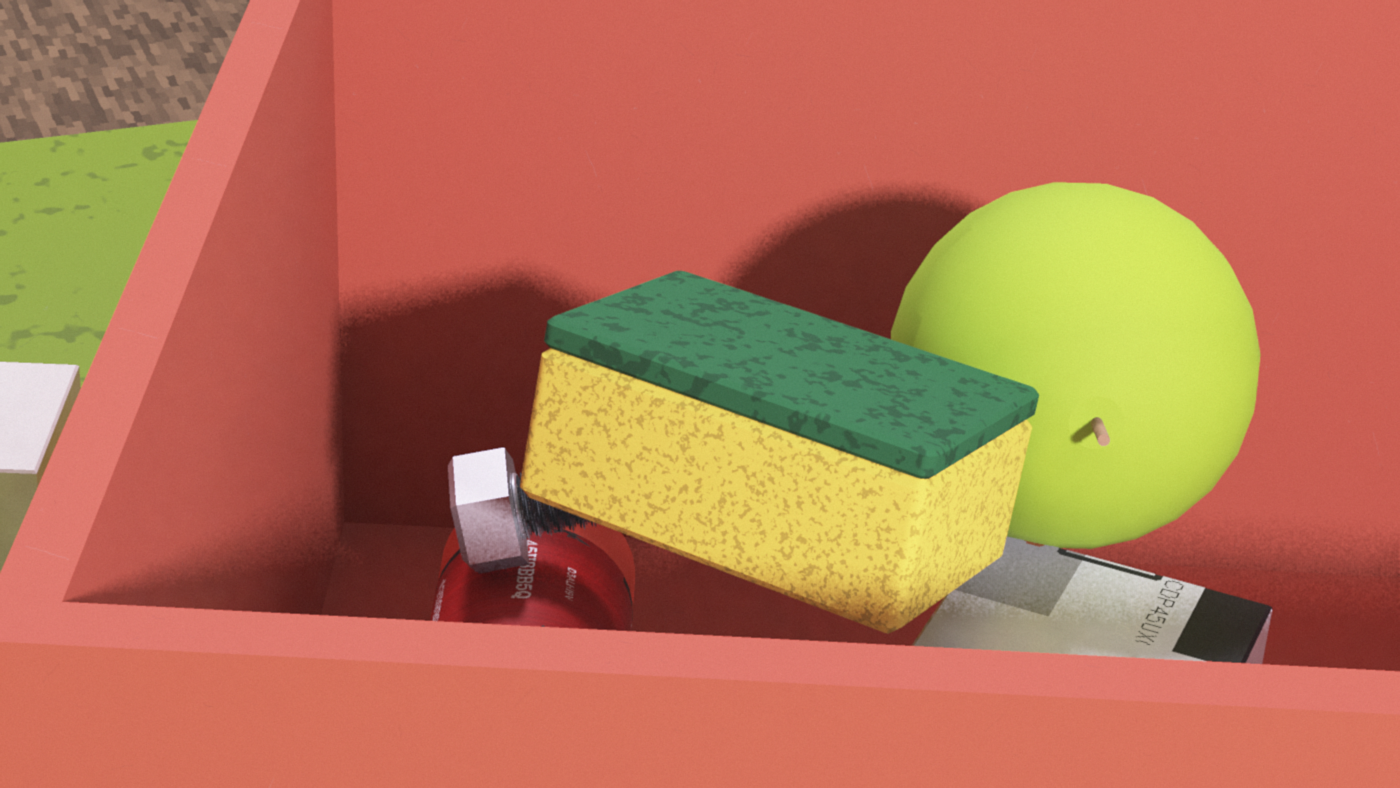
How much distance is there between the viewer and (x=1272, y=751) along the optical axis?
39.6 centimetres

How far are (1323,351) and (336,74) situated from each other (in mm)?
256

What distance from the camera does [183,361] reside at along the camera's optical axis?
486 mm

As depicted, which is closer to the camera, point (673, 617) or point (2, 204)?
point (673, 617)

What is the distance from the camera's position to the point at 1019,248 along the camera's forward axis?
56.4cm

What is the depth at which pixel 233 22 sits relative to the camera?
2800 millimetres

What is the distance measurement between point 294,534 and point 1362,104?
0.273 meters

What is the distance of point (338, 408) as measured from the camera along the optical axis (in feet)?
2.303

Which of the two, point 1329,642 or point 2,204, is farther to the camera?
point 2,204

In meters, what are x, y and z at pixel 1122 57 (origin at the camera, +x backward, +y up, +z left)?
(-0.654, 0.080, -0.101)

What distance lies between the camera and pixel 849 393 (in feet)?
1.739

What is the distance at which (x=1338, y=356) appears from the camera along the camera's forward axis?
2.275ft

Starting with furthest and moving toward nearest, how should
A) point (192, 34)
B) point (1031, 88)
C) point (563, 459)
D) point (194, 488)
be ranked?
point (192, 34) → point (1031, 88) → point (563, 459) → point (194, 488)

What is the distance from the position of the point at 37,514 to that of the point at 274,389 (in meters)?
0.174

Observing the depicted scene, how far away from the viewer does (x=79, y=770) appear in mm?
403

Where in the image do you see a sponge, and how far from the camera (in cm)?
(778,445), 52.2 cm

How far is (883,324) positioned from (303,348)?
0.150 metres

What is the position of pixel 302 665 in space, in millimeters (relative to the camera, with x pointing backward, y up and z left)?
(-393, -39, 57)
